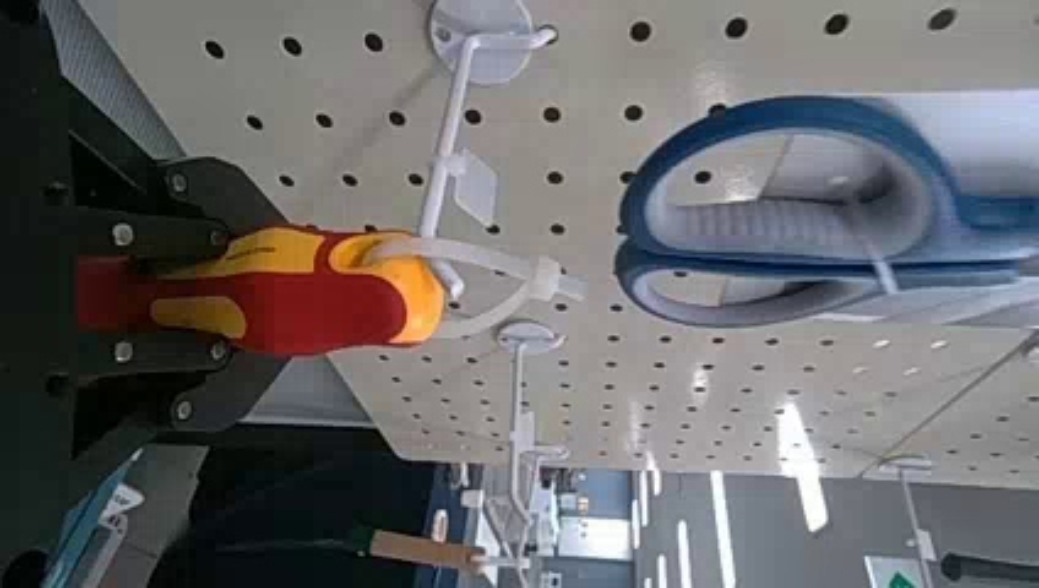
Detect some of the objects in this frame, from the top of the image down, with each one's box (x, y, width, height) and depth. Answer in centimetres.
white metal pegboard hook: [419, 0, 137, 299], 16.8 cm
blue scissors: [615, 96, 424, 232], 10.3 cm
white zip tie: [845, 196, 54, 98], 10.8 cm
white metal pegboard hook: [495, 321, 74, 265], 30.5 cm

